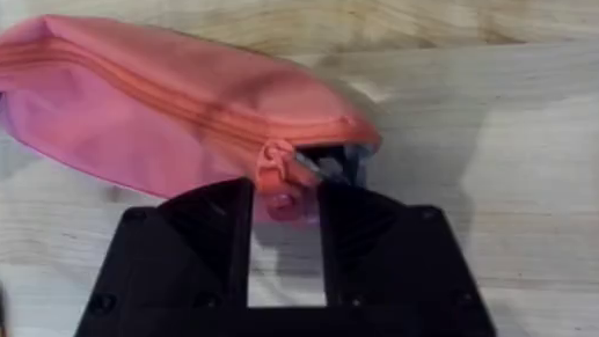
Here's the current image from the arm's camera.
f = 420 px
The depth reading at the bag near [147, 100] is 19.9 cm.
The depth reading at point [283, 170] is 19.0 cm.
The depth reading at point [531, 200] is 24.3 cm.
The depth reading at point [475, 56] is 23.7 cm.
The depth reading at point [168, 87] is 19.5 cm.
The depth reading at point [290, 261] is 26.6 cm.
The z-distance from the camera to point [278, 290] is 26.9 cm.
